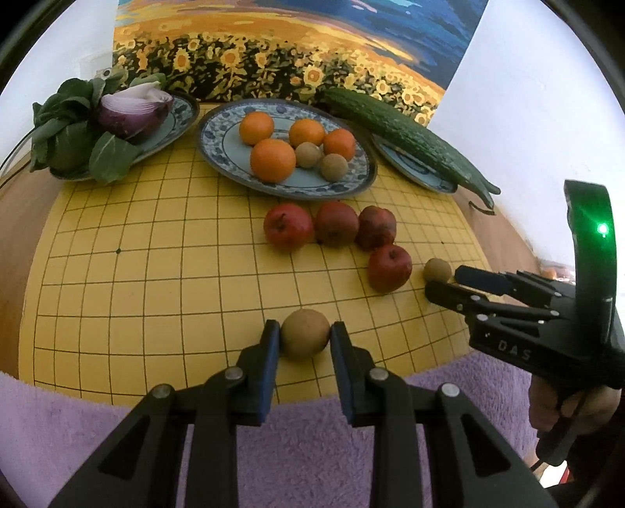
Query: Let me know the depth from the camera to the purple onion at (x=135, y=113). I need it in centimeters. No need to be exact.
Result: 12 cm
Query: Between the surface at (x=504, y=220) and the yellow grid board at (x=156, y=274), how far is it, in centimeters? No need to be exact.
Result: 55 cm
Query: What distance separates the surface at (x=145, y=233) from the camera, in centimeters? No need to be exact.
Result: 14 cm
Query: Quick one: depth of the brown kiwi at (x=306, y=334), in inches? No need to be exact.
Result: 4 in
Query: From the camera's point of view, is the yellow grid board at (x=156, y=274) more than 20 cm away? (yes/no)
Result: no
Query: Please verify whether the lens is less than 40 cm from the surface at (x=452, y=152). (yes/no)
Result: yes
